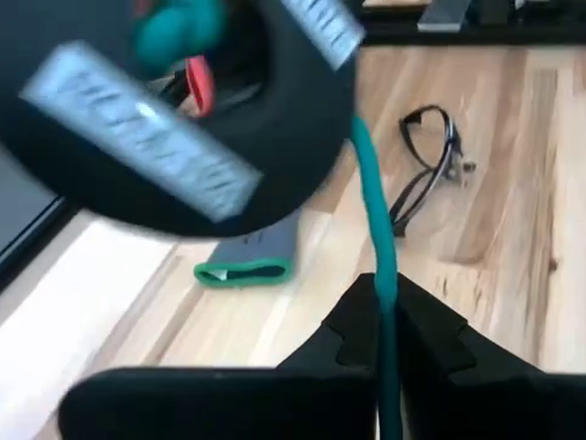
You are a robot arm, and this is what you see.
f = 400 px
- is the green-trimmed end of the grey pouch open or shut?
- slightly open
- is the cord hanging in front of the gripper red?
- no, it's teal
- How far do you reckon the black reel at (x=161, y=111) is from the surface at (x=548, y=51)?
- Roughly 19.0 inches
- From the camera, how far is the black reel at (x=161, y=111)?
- Roughly 2.6 inches
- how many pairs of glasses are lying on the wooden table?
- there's one pair of glasses.
